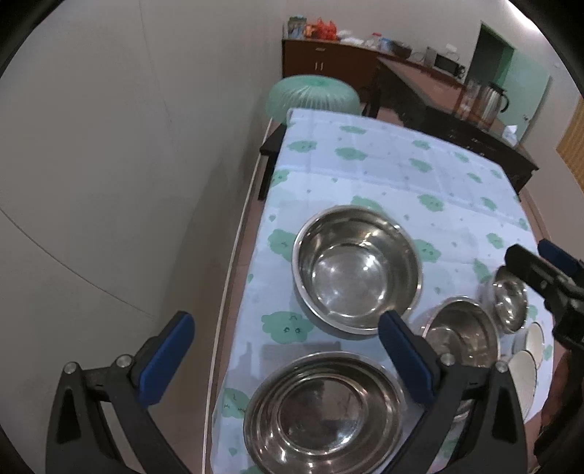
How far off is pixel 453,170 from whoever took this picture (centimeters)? 45.1
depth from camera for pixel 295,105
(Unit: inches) 39.6
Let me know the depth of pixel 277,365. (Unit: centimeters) 25.6
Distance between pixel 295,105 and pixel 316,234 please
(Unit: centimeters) 102.3
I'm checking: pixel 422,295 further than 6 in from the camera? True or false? True
